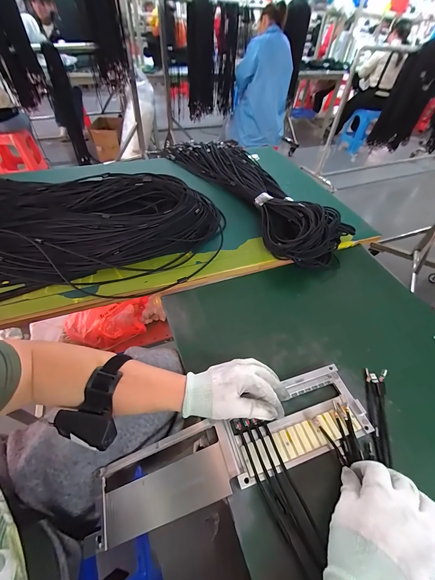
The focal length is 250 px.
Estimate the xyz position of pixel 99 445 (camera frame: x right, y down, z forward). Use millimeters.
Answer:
(-134, 177, 284)

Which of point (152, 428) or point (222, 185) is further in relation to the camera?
point (222, 185)

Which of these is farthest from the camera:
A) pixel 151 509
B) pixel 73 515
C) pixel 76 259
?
pixel 76 259

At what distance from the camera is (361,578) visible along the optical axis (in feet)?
0.695

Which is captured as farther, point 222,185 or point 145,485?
point 222,185

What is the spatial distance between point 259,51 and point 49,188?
2128mm

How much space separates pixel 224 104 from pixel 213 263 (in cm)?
247.3

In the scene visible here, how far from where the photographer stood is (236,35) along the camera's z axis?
6.837ft

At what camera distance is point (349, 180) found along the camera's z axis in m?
2.200

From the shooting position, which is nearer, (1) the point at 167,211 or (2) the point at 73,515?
(2) the point at 73,515

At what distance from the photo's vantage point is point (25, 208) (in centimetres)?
56.0

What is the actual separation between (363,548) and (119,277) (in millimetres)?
499

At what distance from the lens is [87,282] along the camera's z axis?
1.594ft

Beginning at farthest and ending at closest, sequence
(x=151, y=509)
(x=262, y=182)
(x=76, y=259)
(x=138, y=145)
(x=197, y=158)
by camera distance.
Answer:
(x=138, y=145) > (x=197, y=158) > (x=262, y=182) > (x=76, y=259) > (x=151, y=509)

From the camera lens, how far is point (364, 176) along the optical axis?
88.01 inches

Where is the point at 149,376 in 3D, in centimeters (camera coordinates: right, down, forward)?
(-8.8, 11.1, 32.6)

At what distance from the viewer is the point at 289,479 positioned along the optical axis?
0.314 metres

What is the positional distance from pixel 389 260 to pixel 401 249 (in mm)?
133

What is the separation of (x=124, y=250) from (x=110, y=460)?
1.162 feet

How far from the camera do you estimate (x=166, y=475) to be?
331 mm

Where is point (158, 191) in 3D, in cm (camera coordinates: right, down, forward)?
(-13.6, -22.8, 58.0)

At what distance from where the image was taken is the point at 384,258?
1582 mm

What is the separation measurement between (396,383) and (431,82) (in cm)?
248.7
